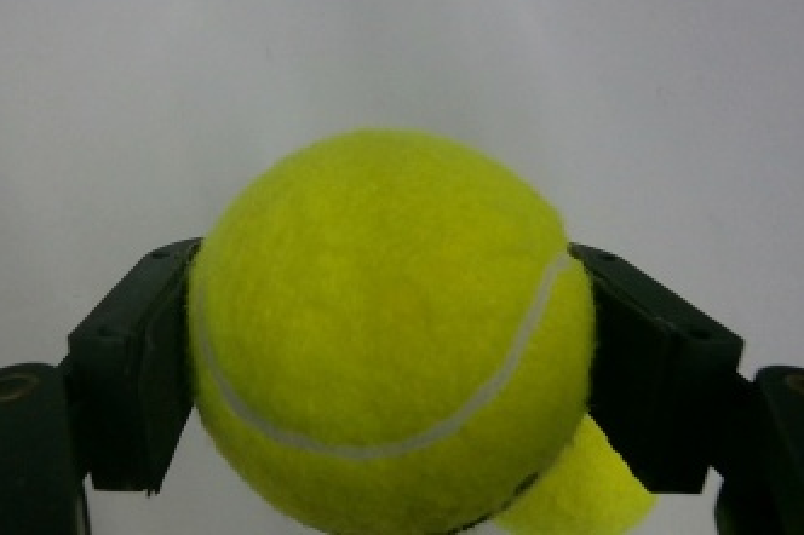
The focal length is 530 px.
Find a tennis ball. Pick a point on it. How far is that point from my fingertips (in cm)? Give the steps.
Where the fingertips would meet: at (375, 274), depth ≈ 11.2 cm
Tennis ball: at (393, 311), depth ≈ 6.9 cm
Ahead = object depth − fingertip depth = 6.9 − 11.2 = -4.3 cm
Right of the fingertips ≈ -0.1 cm
Down from the fingertips ≈ 0.2 cm
Total distance = √(ahead² + right² + down²) = √((-4.3)² + (-0.1)² + 0.2²) = 4.3 cm
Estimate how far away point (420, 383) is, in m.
0.07
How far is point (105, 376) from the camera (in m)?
0.07
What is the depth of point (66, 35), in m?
0.17
